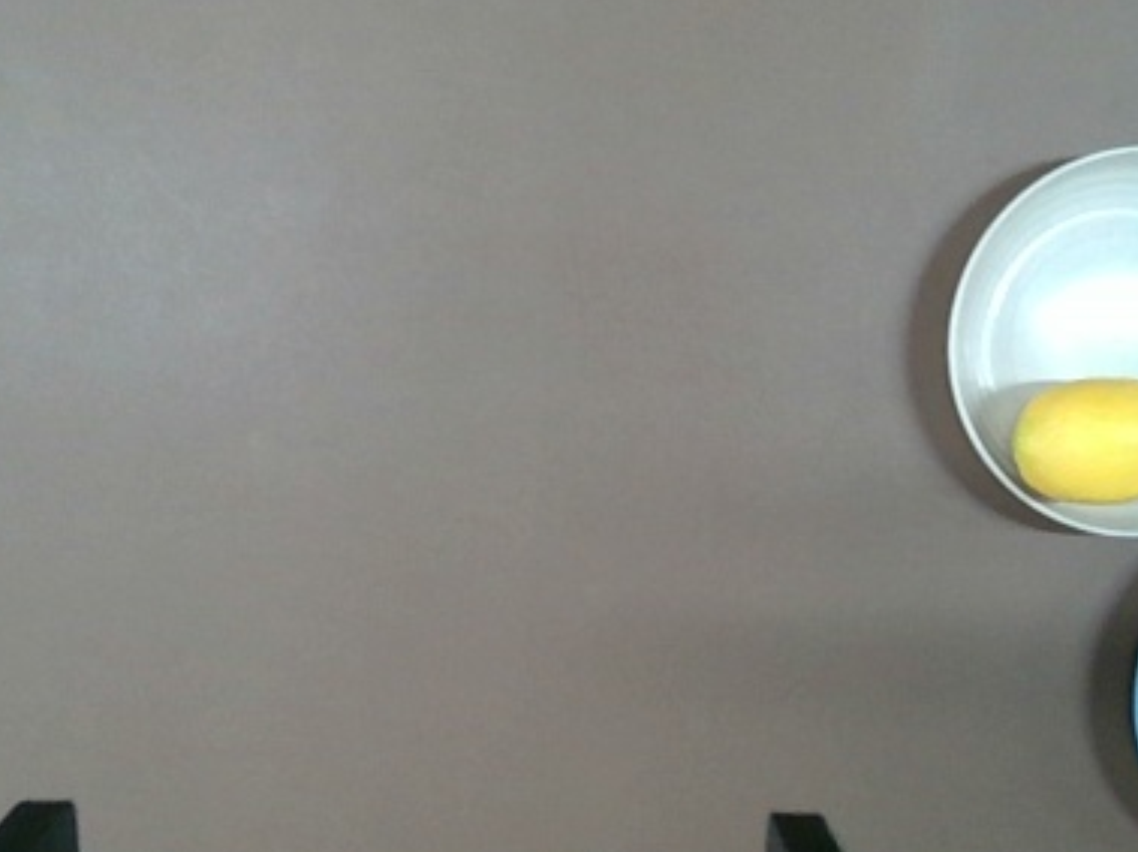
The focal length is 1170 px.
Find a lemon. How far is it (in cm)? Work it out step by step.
Location: (1100, 444)
Edges: (1101, 380), (1101, 501)
Apparent size = 501 - 380 = 121 px
True size: about 5.8 cm
Distance = focal length * true size / apparent size = 1170 * 5.8 / 121 = 56.1 cm
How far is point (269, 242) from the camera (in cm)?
60.4
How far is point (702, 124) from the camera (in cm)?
60.2
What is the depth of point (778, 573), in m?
0.62
